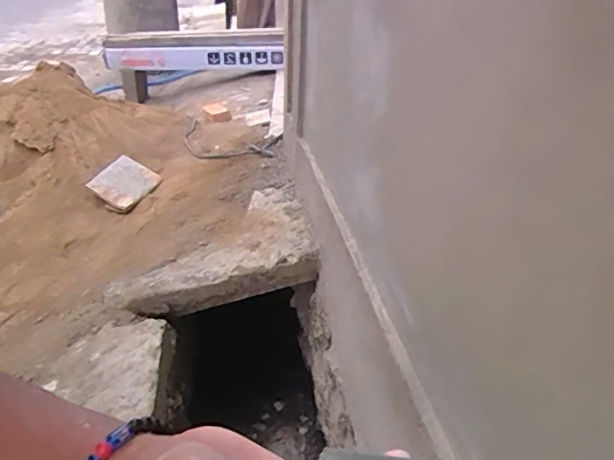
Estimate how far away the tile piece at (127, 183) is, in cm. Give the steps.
Opposite edges: (85, 186), (161, 177)
Physical size ≈ 21.4 cm
Size in pixels = √((161 - 85)² + (186 - 177)²) = 77 px
Focal length ≈ 560 px
Distance = focal length · physical size / size in pixels = 560 · 21.4 / 77 = 155.6 cm
